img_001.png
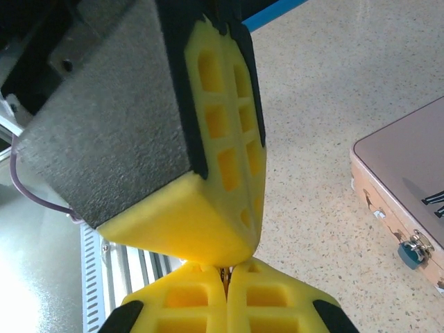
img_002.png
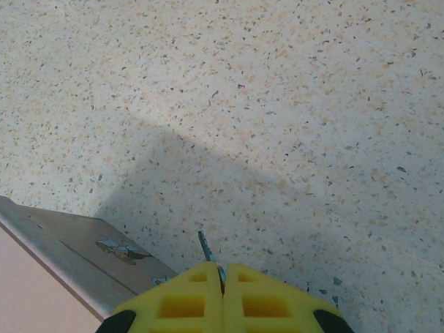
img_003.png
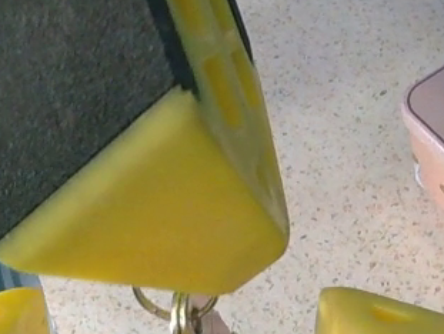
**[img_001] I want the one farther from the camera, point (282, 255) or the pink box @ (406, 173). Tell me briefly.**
That's point (282, 255).

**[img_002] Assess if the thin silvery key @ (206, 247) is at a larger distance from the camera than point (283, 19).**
no

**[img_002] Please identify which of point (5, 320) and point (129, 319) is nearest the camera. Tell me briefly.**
The closer one is point (129, 319).

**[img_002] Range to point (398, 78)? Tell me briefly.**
Somewhere near 0.169 meters.

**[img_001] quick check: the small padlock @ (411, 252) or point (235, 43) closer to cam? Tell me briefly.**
Point (235, 43), by the look of it.

